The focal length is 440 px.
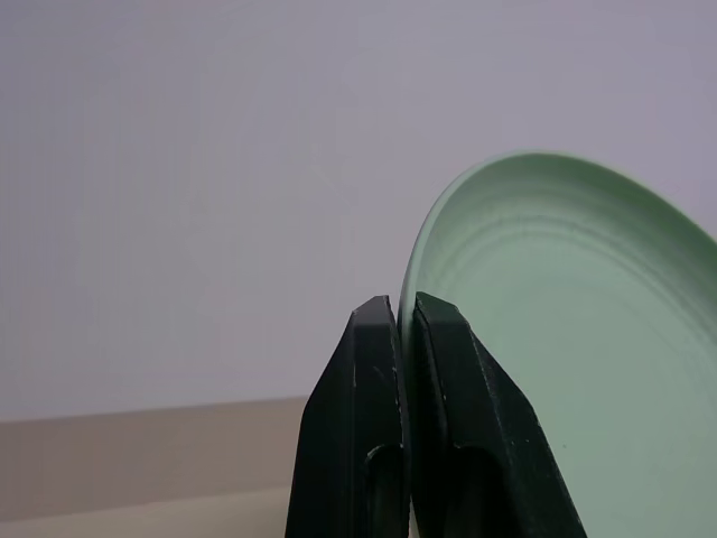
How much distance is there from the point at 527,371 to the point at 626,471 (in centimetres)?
4.4

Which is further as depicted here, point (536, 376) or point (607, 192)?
point (607, 192)

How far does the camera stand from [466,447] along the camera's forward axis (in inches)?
2.39

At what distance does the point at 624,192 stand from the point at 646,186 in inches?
0.44

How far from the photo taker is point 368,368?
6.9 centimetres

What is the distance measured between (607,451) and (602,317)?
47mm

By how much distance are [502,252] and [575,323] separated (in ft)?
0.117

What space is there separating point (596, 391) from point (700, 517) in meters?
0.045

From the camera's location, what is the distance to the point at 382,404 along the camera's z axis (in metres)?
0.064

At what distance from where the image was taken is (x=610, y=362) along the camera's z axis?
0.500 feet

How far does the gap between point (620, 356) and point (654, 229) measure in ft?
0.208

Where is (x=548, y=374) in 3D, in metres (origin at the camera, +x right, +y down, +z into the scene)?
(0.059, 0.033, 0.136)

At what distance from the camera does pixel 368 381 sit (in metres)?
0.067

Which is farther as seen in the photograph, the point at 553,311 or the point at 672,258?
the point at 672,258

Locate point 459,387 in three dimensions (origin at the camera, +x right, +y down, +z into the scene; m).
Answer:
(0.015, 0.018, 0.067)

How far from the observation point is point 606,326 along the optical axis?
6.24 inches

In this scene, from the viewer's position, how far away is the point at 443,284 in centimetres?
12.8

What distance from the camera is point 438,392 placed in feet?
0.220

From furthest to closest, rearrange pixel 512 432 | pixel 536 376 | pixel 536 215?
pixel 536 215, pixel 536 376, pixel 512 432

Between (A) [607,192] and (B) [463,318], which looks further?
(A) [607,192]

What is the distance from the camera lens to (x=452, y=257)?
13.4 centimetres

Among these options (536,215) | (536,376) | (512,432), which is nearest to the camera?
(512,432)

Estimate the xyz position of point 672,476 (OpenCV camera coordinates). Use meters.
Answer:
(0.101, 0.067, 0.140)
